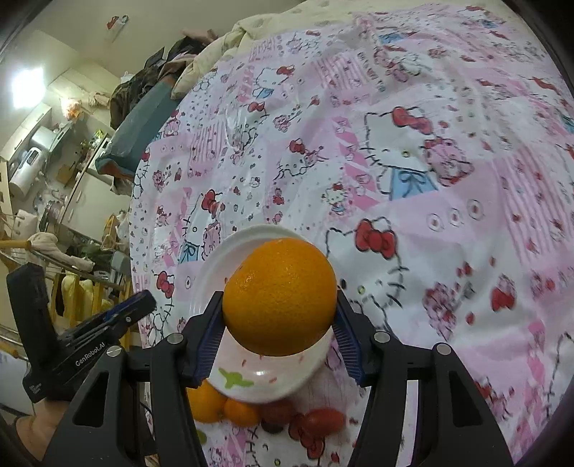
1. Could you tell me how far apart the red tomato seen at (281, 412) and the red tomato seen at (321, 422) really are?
4.6 cm
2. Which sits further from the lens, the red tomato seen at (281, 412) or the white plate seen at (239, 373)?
The white plate
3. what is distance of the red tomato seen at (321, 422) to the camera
13.9 cm
